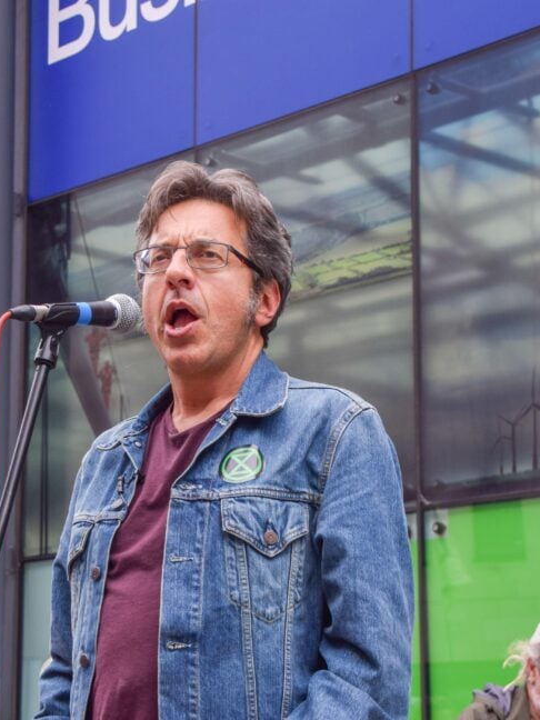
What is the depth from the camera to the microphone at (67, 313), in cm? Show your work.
Edge pixels: (8, 312), (141, 312)
True span across the view ~ 29.0 cm
Span in the image = 141 - 8 = 133 px
Focal length ~ 1630 px
Distance = focal length * true span / span in the image = 1630 * 29.0 / 133 = 355.4 cm
